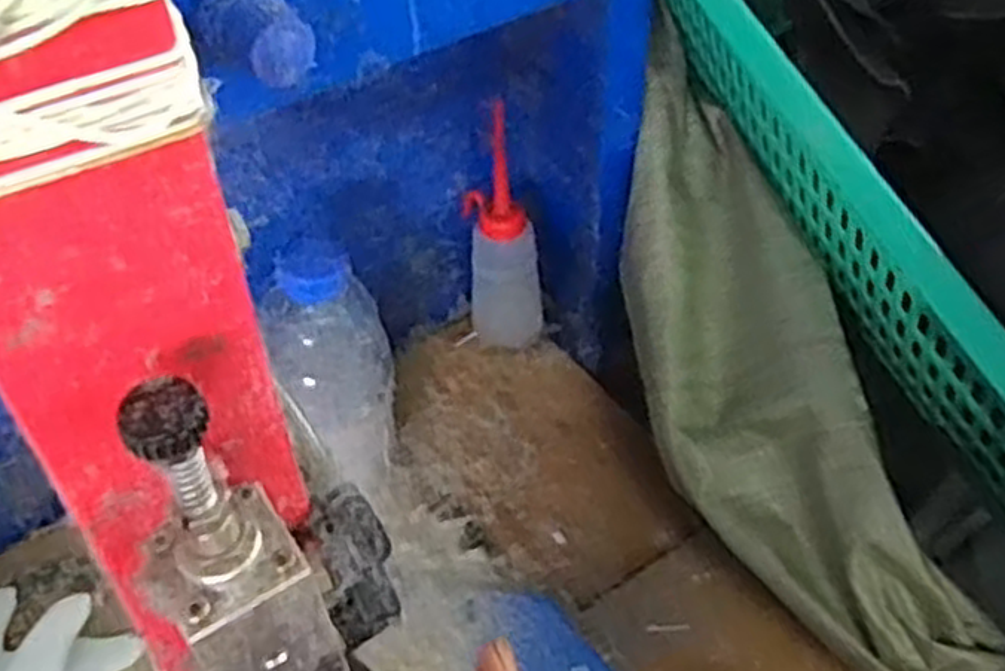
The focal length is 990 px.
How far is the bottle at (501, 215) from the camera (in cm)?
69.1
